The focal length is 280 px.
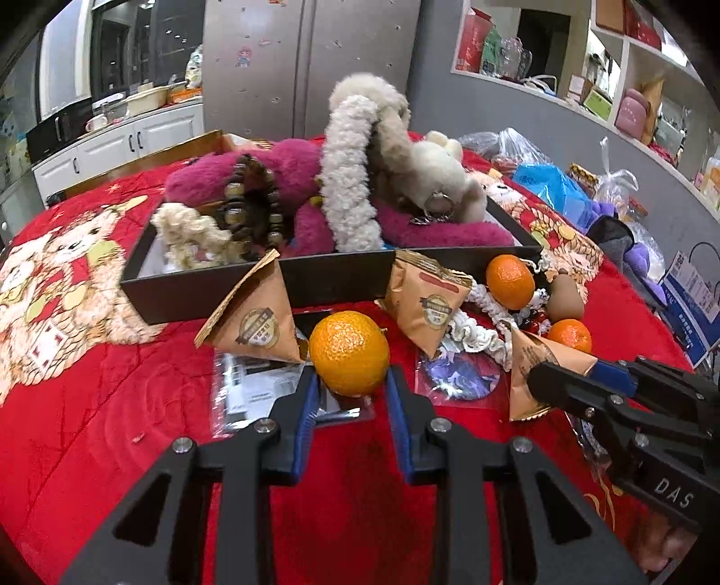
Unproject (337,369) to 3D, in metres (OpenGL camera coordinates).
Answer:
(-0.006, -0.028, -0.109)

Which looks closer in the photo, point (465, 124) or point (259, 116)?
point (465, 124)

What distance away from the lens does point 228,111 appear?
2.779 ft

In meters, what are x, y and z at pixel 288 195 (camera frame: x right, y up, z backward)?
(-0.045, 0.074, -0.180)

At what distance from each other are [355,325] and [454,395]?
2.79 inches

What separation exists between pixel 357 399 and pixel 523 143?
0.629 metres

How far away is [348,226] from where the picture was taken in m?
0.164

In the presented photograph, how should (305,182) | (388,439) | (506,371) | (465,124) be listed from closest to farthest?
1. (388,439)
2. (506,371)
3. (305,182)
4. (465,124)

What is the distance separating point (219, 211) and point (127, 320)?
0.100m

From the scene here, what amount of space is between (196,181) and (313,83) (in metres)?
1.102

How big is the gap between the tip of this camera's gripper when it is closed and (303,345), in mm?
30

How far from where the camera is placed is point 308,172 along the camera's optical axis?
177 mm

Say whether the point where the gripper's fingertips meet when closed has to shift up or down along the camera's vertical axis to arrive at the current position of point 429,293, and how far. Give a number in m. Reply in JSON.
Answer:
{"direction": "up", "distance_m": 0.039}

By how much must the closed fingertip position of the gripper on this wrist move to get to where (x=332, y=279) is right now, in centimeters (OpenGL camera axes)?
(-1.2, 4.7, -2.8)

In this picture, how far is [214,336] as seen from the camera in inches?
4.59

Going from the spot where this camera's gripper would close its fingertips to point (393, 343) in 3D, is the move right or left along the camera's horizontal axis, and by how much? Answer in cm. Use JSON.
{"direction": "right", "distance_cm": 2.3}

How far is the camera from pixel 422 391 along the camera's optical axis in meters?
0.139

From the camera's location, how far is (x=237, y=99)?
2.696 ft

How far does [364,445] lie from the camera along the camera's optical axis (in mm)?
117

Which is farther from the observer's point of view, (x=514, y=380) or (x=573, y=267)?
(x=573, y=267)

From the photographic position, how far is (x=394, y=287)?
148mm

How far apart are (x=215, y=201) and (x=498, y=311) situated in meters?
0.204

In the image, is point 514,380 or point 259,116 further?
point 259,116

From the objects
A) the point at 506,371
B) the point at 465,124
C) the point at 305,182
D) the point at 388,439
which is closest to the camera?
the point at 388,439

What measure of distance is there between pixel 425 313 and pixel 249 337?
8.8cm

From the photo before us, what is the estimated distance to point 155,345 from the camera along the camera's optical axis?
13.6cm

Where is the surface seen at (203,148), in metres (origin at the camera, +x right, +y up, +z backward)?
(-0.295, 0.301, -0.428)
